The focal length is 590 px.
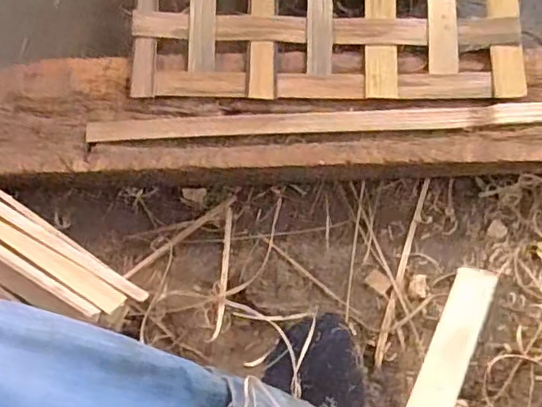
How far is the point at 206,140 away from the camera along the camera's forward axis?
1.731ft

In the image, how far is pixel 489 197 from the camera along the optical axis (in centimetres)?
54.6

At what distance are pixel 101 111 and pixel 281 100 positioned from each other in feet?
0.530

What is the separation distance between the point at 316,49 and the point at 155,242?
9.06 inches

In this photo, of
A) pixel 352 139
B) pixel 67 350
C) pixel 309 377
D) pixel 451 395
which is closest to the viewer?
pixel 451 395

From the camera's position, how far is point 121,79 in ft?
1.772

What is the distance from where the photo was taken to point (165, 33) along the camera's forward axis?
1.767 feet

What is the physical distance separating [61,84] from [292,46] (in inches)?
8.32

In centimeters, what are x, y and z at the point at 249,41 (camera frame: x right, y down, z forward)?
(-2.0, -14.7, 53.8)

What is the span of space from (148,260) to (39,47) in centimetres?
25.0

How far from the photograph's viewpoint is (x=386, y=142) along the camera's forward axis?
0.515 metres

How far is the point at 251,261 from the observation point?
1.781ft

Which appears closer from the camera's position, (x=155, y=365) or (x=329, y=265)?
(x=155, y=365)

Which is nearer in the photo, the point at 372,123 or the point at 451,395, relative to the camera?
the point at 451,395

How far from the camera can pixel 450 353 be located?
316 millimetres

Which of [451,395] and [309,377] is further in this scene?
[309,377]

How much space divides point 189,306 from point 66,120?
0.655 feet

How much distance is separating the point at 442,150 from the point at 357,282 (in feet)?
0.454

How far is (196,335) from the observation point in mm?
533

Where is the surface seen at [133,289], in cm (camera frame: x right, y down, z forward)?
(-11.6, 7.2, 50.5)

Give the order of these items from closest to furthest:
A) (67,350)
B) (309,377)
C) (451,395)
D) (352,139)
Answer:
(451,395) → (67,350) → (309,377) → (352,139)

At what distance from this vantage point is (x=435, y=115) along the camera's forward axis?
1.703 ft

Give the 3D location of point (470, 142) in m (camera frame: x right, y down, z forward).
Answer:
(0.174, -0.053, 0.514)
